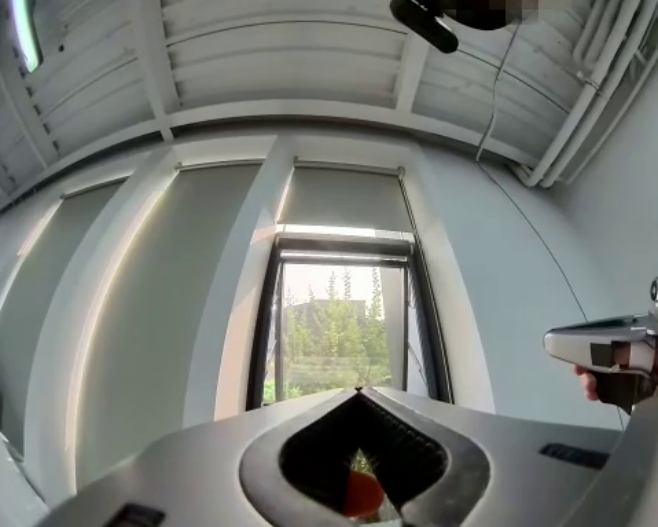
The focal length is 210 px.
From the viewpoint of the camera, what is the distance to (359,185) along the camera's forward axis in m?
1.27

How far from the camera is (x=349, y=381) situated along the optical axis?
3.197 ft

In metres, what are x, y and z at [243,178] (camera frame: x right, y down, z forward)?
(-0.545, -0.542, 1.274)

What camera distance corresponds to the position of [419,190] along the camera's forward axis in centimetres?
106.0

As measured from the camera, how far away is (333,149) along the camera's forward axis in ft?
4.21

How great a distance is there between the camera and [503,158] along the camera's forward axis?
1323 millimetres

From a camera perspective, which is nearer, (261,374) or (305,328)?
(261,374)

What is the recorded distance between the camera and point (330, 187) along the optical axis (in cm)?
123.8

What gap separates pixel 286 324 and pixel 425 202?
0.95 meters

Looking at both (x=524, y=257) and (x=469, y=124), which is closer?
(x=524, y=257)

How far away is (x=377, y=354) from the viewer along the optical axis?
3.298ft

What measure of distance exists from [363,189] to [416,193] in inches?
12.86

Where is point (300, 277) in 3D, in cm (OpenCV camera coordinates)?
(-15.2, 7.1, 109.1)

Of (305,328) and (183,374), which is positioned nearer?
(183,374)

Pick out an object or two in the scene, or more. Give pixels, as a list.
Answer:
- window screen (346, 198)

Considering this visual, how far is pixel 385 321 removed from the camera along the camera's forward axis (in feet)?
3.44

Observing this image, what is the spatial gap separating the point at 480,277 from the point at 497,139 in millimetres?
1328

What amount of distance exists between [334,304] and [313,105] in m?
1.22
